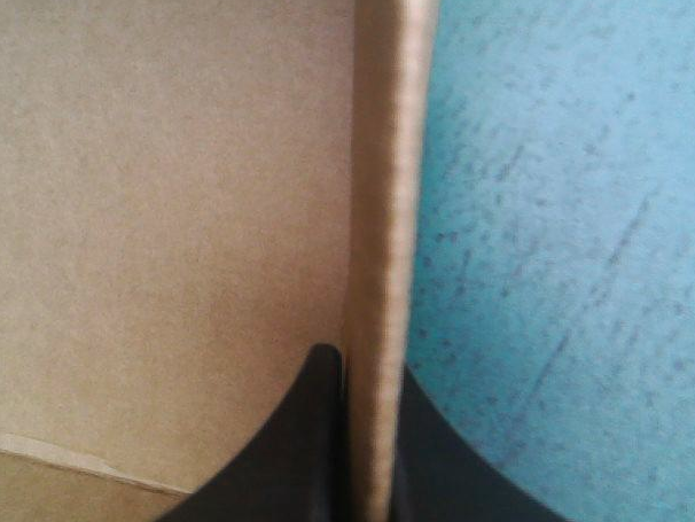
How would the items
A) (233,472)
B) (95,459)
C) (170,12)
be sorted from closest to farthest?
(233,472) < (170,12) < (95,459)

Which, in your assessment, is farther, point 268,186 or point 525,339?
point 525,339

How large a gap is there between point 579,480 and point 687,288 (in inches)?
2.96

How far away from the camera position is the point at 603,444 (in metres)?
0.20

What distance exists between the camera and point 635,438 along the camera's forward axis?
19.7 cm

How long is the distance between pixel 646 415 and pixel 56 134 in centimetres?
20.9

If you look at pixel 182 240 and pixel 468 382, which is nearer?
pixel 182 240

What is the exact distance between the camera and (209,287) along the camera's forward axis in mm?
174

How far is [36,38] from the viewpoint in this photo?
160 millimetres

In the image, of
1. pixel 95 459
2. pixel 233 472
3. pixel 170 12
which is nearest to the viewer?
pixel 233 472

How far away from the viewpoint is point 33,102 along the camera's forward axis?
0.16 m

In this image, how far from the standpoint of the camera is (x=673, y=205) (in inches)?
7.72

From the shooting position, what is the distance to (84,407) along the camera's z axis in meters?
0.18

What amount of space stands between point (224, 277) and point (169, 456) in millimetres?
62

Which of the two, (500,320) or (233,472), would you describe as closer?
(233,472)

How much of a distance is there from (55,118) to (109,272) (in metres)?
0.05

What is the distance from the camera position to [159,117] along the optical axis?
163mm

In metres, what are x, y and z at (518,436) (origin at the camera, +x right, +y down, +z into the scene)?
(0.061, 0.062, 0.205)

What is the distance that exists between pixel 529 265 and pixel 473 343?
0.04 meters

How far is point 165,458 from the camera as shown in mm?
185

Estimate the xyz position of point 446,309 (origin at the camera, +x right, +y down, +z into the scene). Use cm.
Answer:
(3.7, 1.8, 21.1)

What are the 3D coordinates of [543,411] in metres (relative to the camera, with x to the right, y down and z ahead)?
(0.069, 0.053, 0.204)
